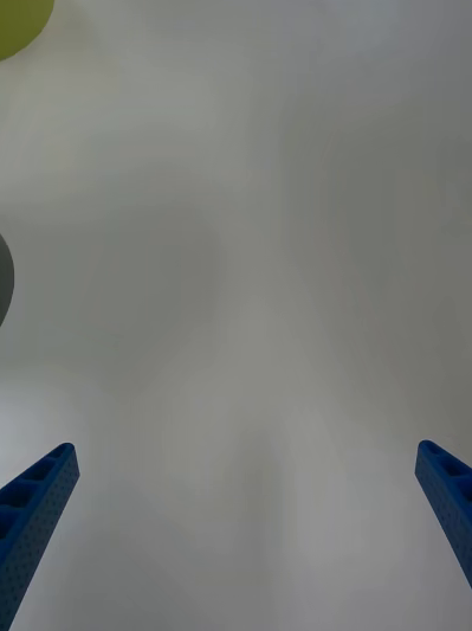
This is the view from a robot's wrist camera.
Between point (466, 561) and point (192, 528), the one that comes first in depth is point (466, 561).
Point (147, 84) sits 45.0 cm from the camera.
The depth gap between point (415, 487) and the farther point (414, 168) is 5.9 cm.
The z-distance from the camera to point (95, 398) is 39.0 cm.
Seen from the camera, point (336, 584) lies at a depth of 32.9 cm.
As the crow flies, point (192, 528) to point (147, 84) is 40.0 cm.
